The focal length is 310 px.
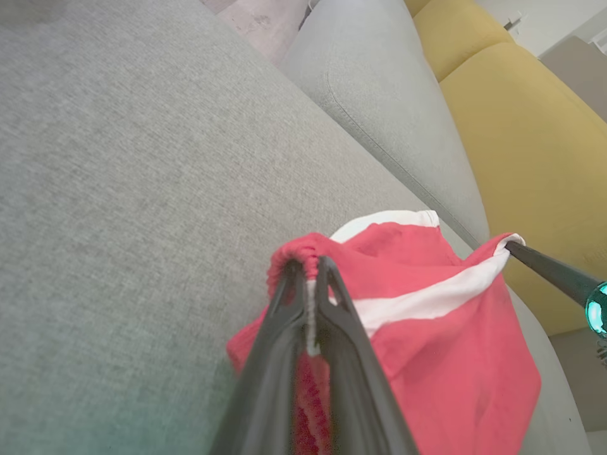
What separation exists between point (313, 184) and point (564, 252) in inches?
26.90

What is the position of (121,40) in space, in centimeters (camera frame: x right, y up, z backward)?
(-10.4, 10.7, -17.8)

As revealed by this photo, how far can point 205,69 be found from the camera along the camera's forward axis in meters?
0.217

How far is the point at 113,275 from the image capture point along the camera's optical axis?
0.117 metres

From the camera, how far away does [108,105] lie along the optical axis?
0.496 ft

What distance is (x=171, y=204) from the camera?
147 millimetres

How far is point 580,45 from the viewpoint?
4.316ft

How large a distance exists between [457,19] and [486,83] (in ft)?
2.660

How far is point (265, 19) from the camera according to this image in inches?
50.88

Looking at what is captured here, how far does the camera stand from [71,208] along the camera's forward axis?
4.68 inches

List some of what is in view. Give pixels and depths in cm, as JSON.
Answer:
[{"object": "mustard-yellow cushion", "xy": [537, 158], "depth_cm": 79.6}]

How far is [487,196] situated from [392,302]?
0.833 metres

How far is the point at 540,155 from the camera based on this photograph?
79.7 centimetres

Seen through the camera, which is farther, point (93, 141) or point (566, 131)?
point (566, 131)

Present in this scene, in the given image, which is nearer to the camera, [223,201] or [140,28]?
[223,201]

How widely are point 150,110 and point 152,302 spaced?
10.4 centimetres

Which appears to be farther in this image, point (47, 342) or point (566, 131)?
point (566, 131)

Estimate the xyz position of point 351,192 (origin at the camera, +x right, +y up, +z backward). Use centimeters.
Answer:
(4.1, 3.0, -26.2)
